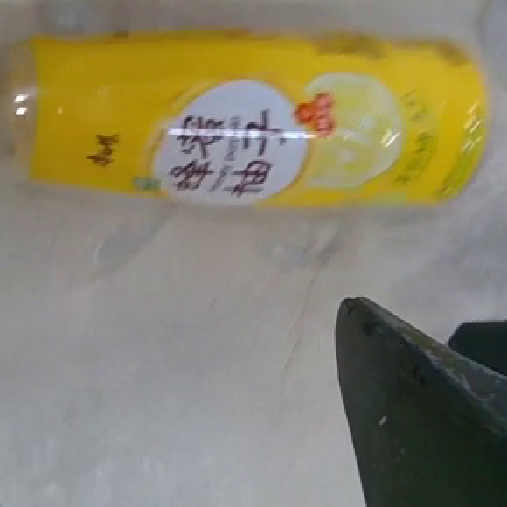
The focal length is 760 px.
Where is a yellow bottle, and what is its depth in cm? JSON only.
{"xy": [201, 118], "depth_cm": 24.0}
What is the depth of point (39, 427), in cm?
27.4
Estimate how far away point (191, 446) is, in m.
0.303
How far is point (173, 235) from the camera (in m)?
0.301
